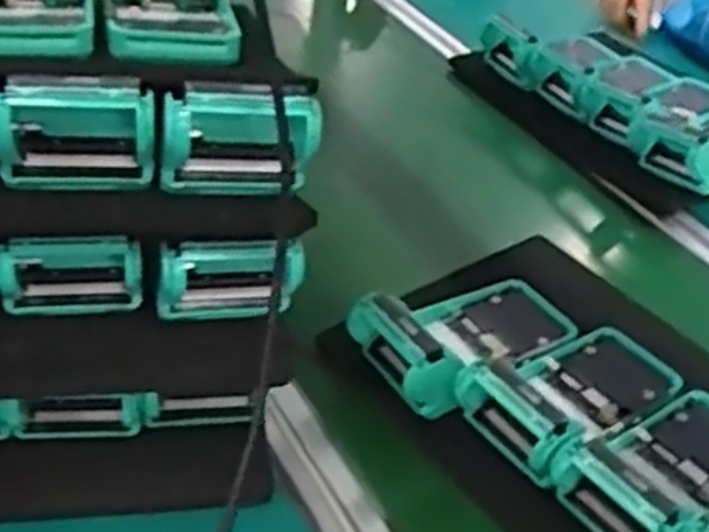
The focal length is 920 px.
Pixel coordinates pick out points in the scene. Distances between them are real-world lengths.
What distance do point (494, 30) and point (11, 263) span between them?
70.1 centimetres

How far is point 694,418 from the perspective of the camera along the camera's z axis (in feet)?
2.098

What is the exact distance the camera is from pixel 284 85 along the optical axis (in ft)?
1.478

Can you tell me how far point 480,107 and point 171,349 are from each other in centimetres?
65.5

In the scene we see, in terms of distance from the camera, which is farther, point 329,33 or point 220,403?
point 329,33

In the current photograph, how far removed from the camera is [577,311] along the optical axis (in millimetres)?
729

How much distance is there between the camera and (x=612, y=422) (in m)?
0.623

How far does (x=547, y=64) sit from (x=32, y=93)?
73.0 centimetres

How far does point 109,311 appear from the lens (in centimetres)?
53.9

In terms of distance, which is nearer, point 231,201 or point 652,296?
point 231,201

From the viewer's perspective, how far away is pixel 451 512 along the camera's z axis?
565 millimetres

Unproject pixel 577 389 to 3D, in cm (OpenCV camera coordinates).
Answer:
(15.9, 8.8, 65.8)

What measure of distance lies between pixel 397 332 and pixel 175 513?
0.182m

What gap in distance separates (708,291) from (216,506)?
56.6cm

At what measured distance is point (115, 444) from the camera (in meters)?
0.573

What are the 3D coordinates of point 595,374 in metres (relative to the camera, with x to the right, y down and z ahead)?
(0.181, 0.082, 0.694)

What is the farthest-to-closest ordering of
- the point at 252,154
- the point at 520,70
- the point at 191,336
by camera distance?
the point at 520,70 → the point at 191,336 → the point at 252,154

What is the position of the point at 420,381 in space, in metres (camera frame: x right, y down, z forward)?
(0.043, 0.074, 0.594)

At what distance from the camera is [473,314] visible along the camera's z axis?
2.333 ft

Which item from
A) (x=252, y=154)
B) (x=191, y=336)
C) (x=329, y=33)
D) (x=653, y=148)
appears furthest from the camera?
(x=329, y=33)

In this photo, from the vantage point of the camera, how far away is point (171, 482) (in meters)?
0.564

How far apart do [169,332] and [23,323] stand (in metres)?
0.082

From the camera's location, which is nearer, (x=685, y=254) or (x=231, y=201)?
(x=231, y=201)
